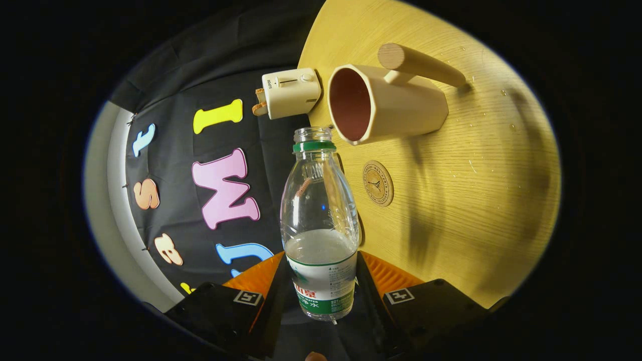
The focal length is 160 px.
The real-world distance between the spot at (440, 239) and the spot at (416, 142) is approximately 156 mm.
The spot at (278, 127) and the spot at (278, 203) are 376 mm apart.
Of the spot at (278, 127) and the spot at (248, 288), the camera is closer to the spot at (248, 288).
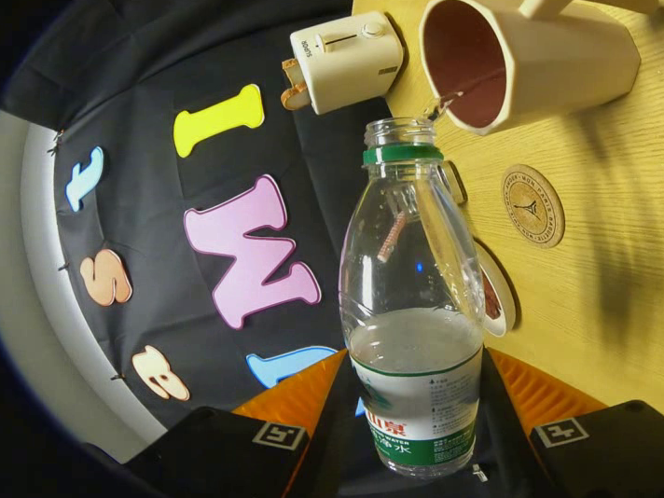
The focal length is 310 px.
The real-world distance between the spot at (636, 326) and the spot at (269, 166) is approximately 741 mm.
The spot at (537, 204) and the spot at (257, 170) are 621 mm apart.
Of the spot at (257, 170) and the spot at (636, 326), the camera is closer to the spot at (636, 326).
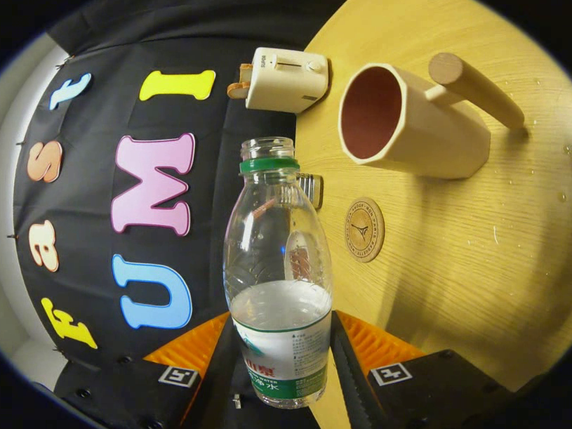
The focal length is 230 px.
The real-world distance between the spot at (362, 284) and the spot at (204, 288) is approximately 526 mm.
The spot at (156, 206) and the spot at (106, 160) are 278 mm apart.
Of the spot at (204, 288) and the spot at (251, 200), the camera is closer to the spot at (251, 200).
